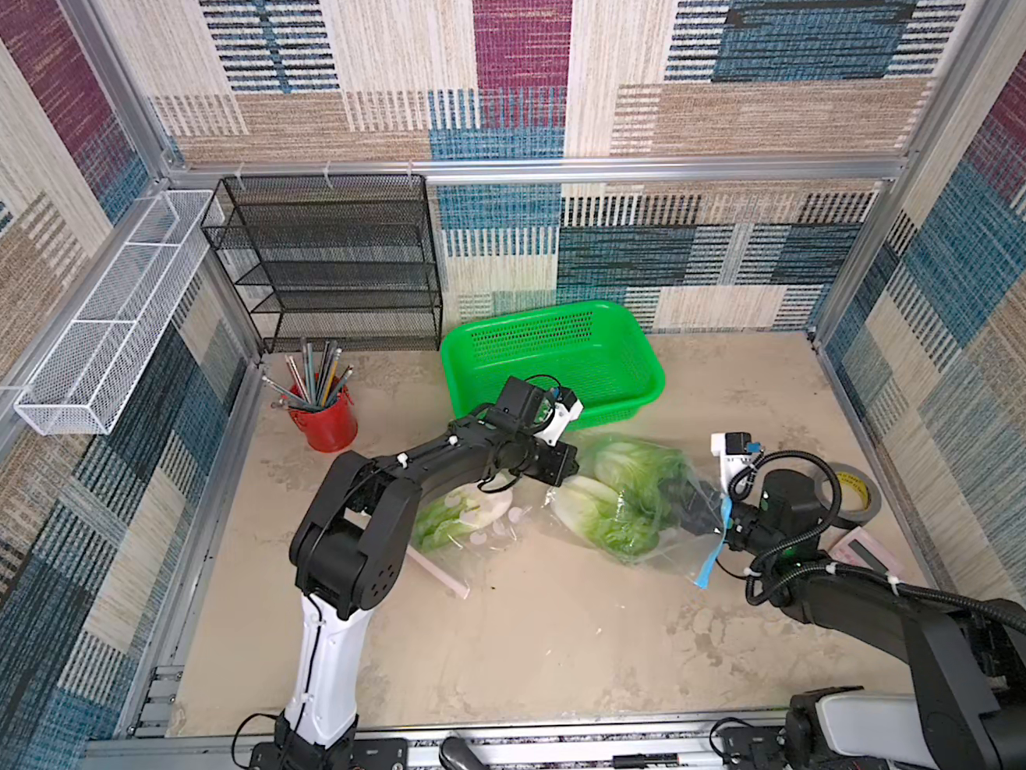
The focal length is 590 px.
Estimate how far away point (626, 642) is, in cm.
85.2
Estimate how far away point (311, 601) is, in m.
0.572
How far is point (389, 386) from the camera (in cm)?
115.8
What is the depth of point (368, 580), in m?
0.535
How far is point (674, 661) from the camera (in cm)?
83.4
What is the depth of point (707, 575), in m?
0.736
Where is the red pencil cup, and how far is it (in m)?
(331, 428), 1.060 m
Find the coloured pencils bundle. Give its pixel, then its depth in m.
(326, 385), 1.024 m
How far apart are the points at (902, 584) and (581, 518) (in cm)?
44.2
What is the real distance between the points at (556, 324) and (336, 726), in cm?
77.3
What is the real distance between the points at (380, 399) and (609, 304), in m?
0.486
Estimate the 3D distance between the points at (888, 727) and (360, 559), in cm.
51.4
